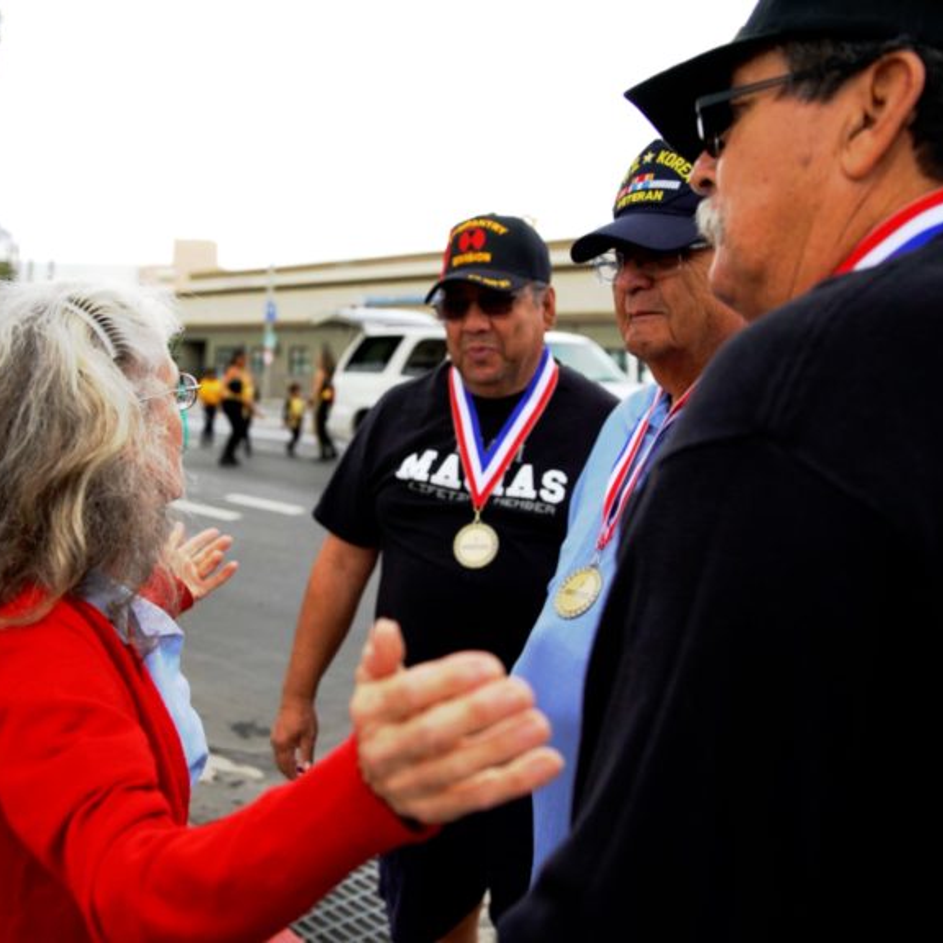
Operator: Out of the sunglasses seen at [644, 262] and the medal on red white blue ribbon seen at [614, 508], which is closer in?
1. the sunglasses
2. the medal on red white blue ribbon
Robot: 2.
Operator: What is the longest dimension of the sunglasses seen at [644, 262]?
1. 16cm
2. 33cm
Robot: 1.
